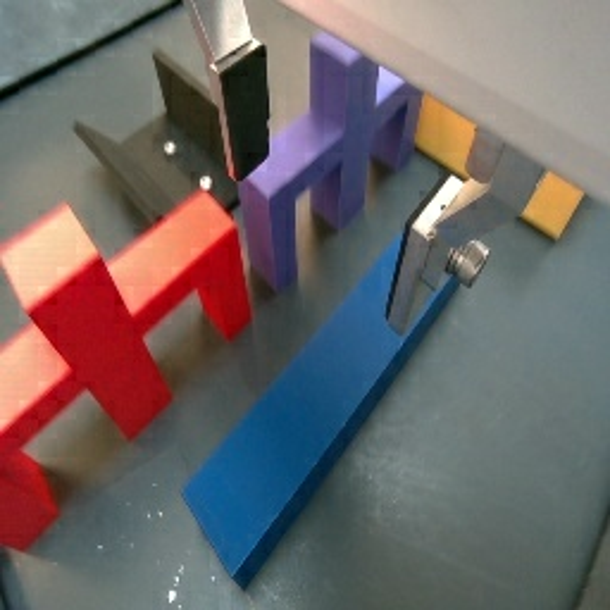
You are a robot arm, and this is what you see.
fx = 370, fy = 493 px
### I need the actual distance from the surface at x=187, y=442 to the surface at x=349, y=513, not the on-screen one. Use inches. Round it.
4 inches.

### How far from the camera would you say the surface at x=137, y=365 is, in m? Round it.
0.19 meters.

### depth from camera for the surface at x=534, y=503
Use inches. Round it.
8 inches.

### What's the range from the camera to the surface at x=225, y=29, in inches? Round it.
5 inches.

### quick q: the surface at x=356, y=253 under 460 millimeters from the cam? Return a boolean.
True

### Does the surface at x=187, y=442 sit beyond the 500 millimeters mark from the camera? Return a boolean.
False

